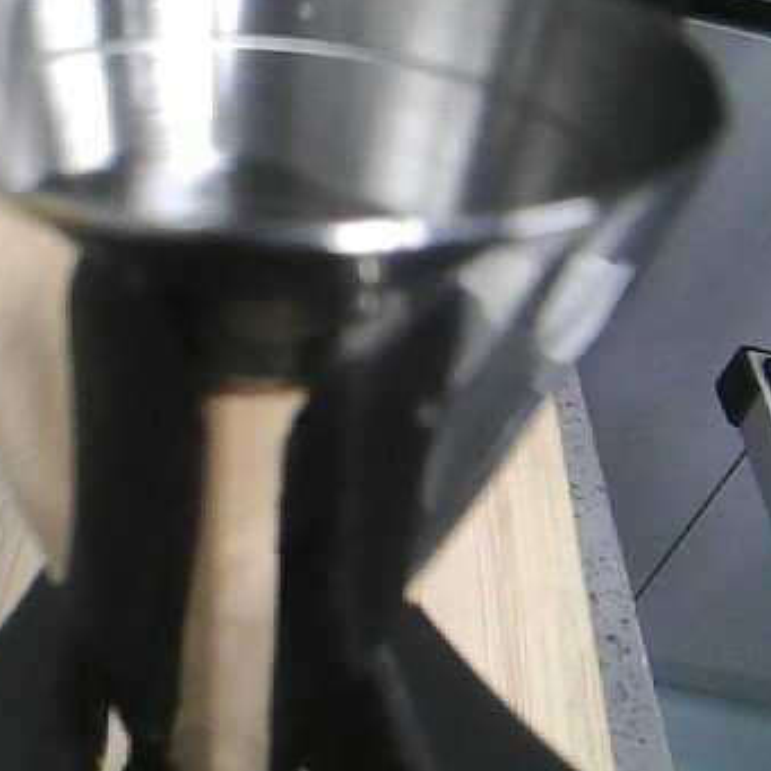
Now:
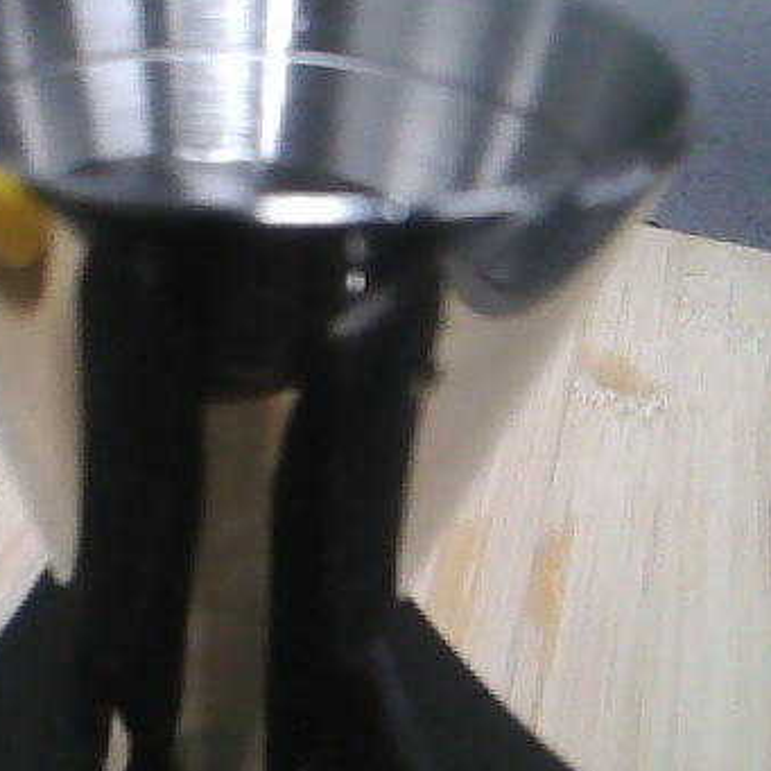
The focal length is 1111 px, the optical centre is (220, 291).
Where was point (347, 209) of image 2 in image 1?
moved
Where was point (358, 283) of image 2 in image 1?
moved
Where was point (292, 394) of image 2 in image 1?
moved
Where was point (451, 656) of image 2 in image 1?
on the gripper
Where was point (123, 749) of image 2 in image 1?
moved
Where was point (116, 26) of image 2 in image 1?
moved
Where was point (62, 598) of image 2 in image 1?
on the gripper
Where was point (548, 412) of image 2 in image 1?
hidden
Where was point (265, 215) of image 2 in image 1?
moved
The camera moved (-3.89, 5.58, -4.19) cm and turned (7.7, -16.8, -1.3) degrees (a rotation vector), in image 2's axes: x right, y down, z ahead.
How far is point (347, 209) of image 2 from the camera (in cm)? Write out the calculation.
Same point in image 1: it moved, so can't triangulate
Estimated depth ≈ 5.3 cm
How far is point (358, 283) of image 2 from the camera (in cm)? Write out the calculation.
Same point in image 1: it moved, so can't triangulate
Estimated depth ≈ 5.5 cm
